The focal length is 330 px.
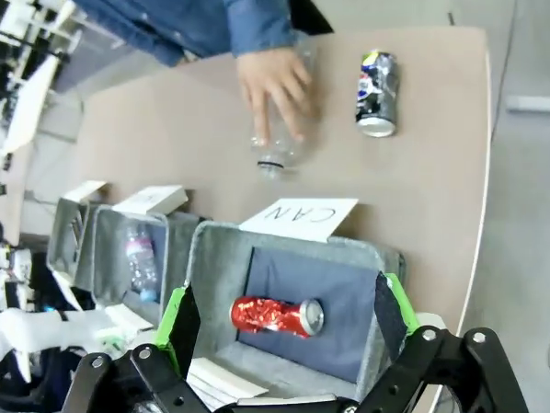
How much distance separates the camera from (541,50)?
0.951 m

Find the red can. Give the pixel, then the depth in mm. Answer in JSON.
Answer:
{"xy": [277, 317], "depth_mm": 436}

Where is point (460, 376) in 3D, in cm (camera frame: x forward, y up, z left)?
(8.8, -5.6, -6.1)

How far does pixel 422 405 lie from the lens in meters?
0.357

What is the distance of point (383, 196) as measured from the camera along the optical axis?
1.423ft

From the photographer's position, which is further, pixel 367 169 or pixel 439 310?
pixel 367 169

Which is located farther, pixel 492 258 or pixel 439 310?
pixel 492 258

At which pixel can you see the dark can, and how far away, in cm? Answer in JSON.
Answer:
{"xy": [375, 93], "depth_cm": 41.3}

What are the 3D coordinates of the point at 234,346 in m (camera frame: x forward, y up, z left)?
(0.509, -0.226, 0.066)

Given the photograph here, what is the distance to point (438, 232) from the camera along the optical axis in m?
0.385

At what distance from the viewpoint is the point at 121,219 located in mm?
707

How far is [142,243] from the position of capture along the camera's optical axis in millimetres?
666

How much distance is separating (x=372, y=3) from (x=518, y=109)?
2.953 ft

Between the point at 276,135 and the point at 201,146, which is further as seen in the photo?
the point at 201,146

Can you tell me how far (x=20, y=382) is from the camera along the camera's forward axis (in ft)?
4.766

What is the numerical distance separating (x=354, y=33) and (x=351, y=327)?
1.482ft

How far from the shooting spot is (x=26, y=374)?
141.8 cm

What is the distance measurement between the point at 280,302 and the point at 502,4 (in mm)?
1568

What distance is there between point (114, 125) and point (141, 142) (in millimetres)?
189

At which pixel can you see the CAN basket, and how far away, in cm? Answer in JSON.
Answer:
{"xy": [219, 254], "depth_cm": 51.7}
